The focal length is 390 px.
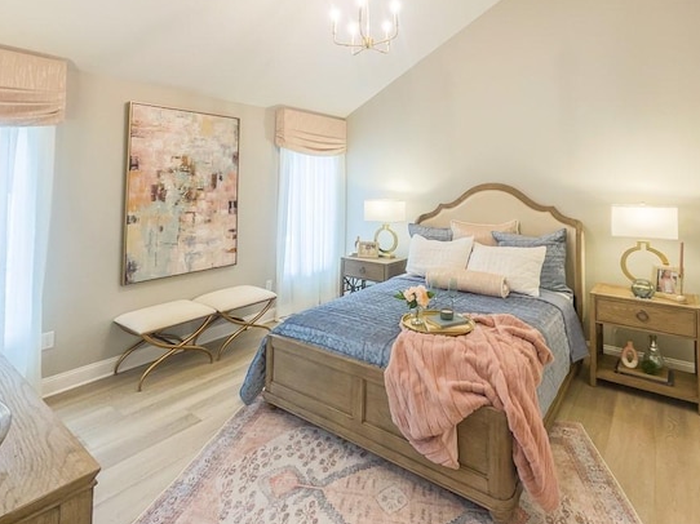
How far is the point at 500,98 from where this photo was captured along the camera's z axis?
3519 mm

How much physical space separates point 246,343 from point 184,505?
77.0 inches

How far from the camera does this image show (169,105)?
10.5 ft

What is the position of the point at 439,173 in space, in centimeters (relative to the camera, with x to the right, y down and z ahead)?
(92, -90, 395)

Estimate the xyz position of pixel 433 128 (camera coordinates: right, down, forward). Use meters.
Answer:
(0.85, -1.35, 3.96)

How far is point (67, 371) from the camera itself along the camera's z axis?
2.78 m

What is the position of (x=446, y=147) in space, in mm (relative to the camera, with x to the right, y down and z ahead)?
(964, -1136, 3879)

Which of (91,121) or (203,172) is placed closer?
(91,121)

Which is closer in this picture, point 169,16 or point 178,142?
point 169,16

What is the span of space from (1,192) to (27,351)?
0.97 meters

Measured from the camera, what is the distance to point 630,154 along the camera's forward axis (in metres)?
2.90

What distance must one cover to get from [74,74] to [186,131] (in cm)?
78

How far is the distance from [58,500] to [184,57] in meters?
3.04

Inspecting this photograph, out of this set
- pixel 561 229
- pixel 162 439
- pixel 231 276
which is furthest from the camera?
pixel 231 276

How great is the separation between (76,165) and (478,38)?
3460mm

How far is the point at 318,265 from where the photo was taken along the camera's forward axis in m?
4.56

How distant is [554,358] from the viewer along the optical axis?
2.07m

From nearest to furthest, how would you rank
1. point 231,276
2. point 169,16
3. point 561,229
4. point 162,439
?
point 162,439
point 169,16
point 561,229
point 231,276

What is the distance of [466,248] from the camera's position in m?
3.11

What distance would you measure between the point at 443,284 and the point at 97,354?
2578 millimetres

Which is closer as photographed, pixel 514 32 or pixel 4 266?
pixel 4 266

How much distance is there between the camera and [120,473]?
1921 mm

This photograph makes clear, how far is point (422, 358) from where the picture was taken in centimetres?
170
